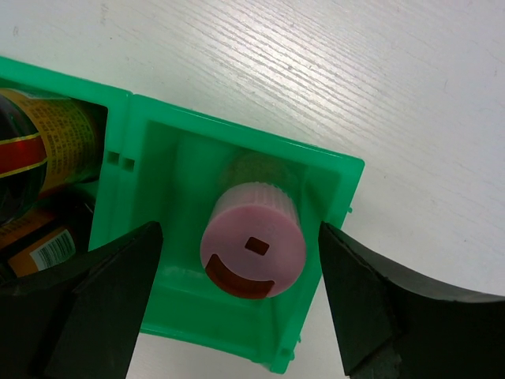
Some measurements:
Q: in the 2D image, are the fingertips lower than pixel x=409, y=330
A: No.
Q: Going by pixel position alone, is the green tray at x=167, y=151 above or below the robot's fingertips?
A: Above.
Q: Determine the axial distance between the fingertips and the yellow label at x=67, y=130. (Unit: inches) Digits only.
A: 1.6
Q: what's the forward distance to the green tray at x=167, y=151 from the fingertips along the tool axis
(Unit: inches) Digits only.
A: 2.6
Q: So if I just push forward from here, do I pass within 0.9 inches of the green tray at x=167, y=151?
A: No.
